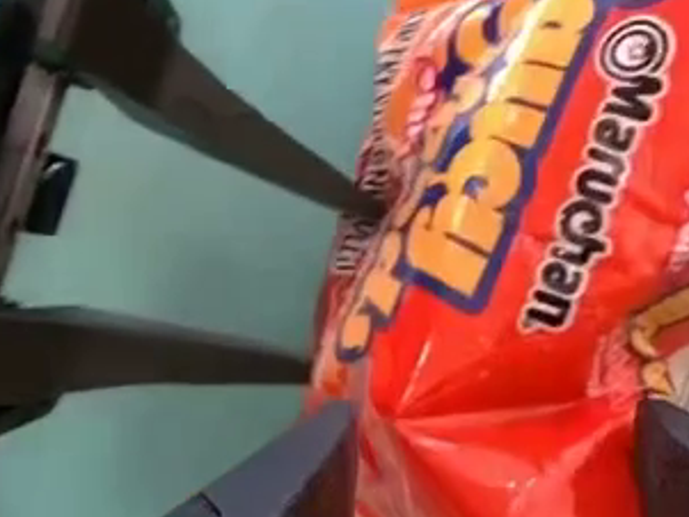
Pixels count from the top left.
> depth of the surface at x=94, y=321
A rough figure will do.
Approximately 18 centimetres.
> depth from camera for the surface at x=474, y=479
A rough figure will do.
Approximately 10 centimetres.
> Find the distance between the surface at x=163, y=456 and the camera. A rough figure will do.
Approximately 23 centimetres.
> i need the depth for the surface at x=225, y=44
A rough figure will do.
Approximately 28 centimetres.
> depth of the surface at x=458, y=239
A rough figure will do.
Approximately 12 centimetres.
